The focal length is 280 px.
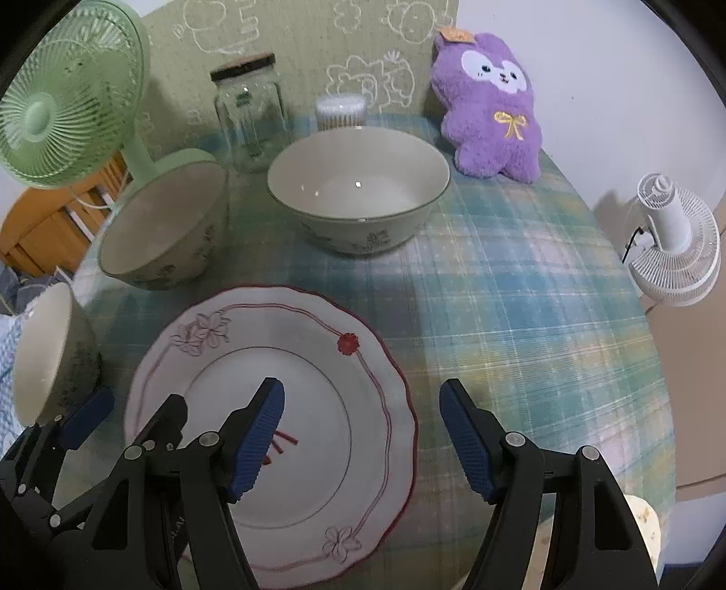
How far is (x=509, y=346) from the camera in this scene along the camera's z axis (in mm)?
176

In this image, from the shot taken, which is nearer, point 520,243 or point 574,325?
point 574,325

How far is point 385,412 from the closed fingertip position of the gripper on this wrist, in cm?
1.7

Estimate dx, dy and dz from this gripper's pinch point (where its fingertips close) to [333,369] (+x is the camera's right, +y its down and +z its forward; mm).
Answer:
(-16, -4, 27)

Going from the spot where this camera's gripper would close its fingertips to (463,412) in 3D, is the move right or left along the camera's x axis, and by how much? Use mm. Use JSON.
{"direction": "right", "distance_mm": 34}

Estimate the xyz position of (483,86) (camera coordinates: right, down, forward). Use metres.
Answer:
(0.133, -0.244, 0.208)

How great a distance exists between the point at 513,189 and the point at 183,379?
36.5 cm

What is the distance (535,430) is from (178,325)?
0.795ft

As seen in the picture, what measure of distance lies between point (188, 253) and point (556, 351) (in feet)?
0.879

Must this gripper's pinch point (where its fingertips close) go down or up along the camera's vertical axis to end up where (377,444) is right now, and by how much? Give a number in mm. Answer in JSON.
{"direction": "down", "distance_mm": 29}

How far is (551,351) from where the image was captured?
0.172 meters

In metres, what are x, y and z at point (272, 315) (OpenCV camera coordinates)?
(-0.053, 0.002, 0.162)

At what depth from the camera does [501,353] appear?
0.571 feet

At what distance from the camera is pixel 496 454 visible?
6.6cm

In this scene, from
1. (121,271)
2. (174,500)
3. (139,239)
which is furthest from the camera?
(139,239)

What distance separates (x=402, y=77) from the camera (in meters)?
0.287

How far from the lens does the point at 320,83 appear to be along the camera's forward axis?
29.2cm

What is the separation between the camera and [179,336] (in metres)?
0.152

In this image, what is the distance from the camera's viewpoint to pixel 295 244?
225 mm

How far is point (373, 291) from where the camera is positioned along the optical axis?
0.200m

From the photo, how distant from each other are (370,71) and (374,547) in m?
0.474

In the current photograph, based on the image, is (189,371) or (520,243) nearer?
(189,371)

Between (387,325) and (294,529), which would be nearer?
(294,529)

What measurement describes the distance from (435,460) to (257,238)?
0.221 meters

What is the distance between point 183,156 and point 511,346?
44.9cm

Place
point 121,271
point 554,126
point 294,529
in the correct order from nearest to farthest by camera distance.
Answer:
point 294,529 → point 121,271 → point 554,126

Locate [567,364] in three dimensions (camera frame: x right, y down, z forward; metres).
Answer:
(0.156, 0.040, 0.166)
